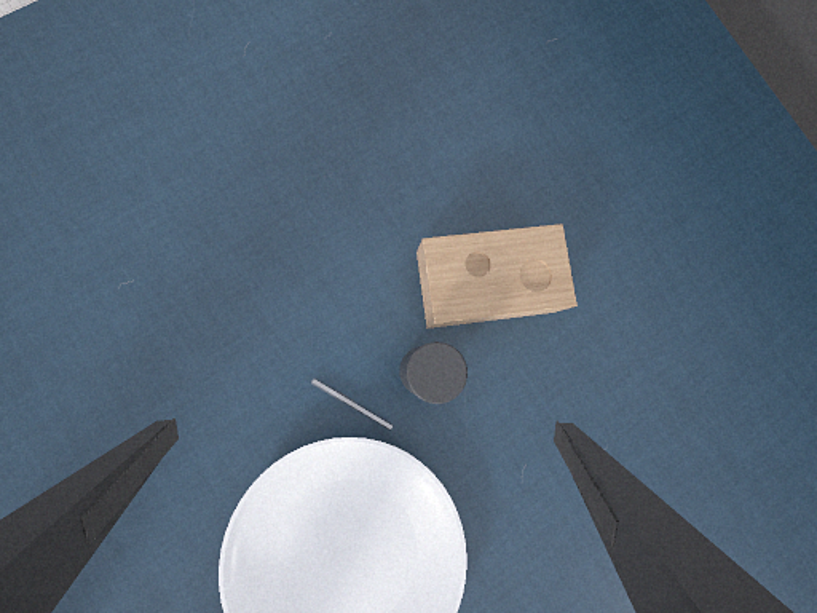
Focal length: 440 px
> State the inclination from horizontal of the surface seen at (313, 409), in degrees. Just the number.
0
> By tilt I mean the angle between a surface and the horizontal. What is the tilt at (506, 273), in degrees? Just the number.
0
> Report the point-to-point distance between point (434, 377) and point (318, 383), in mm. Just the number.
91
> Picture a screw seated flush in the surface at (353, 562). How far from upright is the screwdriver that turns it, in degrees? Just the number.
0
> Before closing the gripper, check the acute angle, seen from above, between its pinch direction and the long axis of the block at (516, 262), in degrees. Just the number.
8
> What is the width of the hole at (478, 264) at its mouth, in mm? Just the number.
17
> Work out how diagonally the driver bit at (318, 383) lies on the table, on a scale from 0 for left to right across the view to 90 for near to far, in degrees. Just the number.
31
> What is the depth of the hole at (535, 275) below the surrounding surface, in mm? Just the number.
3
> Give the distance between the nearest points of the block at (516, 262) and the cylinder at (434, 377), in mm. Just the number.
12
